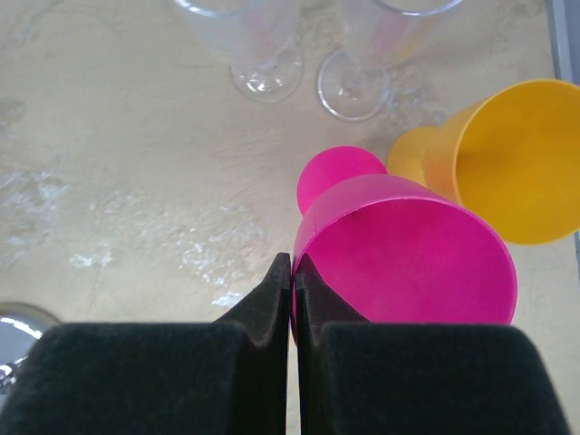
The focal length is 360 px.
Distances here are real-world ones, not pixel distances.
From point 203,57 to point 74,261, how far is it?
0.799 ft

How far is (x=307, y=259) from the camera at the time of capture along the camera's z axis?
132mm

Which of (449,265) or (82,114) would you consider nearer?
(449,265)

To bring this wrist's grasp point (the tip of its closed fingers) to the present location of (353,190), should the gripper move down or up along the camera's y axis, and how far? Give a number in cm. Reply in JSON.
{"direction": "up", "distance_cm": 2.9}

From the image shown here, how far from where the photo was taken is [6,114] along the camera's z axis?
0.346 metres

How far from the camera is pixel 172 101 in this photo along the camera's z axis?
340 mm

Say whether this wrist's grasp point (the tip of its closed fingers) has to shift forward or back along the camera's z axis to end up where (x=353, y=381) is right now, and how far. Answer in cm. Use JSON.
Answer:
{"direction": "back", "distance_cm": 11.8}

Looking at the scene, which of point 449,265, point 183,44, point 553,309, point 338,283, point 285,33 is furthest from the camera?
point 553,309

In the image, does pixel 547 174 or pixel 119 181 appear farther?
pixel 119 181

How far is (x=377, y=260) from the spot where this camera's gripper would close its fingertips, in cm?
6.1

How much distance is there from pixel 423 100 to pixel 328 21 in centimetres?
11.5

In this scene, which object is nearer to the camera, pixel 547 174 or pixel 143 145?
pixel 547 174

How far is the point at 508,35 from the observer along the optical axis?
12.70 inches

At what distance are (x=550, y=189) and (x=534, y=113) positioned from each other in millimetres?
43

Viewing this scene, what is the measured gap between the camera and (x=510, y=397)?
0.100 feet

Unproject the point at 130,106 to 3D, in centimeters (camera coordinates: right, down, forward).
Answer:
(-16.0, -11.2, 34.2)

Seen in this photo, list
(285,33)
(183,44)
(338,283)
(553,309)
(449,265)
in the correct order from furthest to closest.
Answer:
(553,309), (183,44), (285,33), (338,283), (449,265)

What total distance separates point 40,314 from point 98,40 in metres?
0.283

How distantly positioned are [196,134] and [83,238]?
0.520ft

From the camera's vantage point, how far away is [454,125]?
7.69 inches

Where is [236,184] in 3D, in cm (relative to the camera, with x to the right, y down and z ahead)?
(-5.9, -3.7, 34.9)

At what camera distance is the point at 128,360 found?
0.108 ft

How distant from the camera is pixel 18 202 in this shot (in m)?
0.358

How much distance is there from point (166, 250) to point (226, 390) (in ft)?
1.147

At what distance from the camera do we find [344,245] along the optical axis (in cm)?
19.6

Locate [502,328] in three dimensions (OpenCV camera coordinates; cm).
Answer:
(2.0, 1.1, 3.5)

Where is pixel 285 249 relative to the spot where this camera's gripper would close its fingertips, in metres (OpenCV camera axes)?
(-0.010, 0.011, 0.207)
